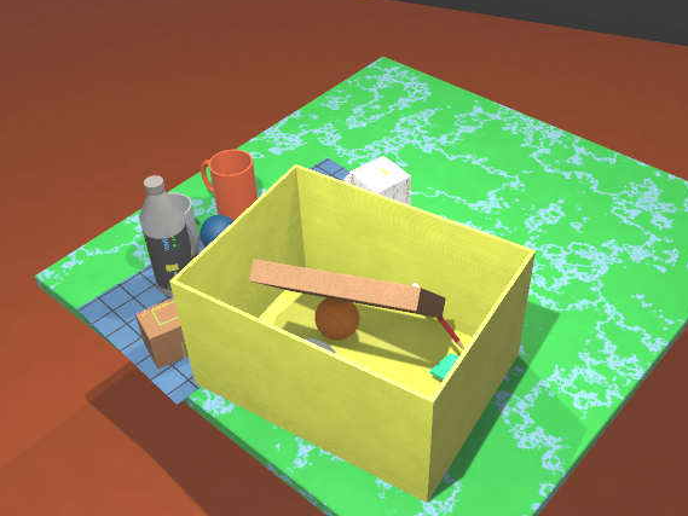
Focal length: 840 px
the bottle near <165, 233> further than 0.9 metres from cam -> Yes
The box near <348, 288> or the mug near <231, 187>: which one is farther away from the camera? -> The mug
I'm wondering how far the box near <348, 288> is from the bottle near <165, 233>. -> 0.36 metres
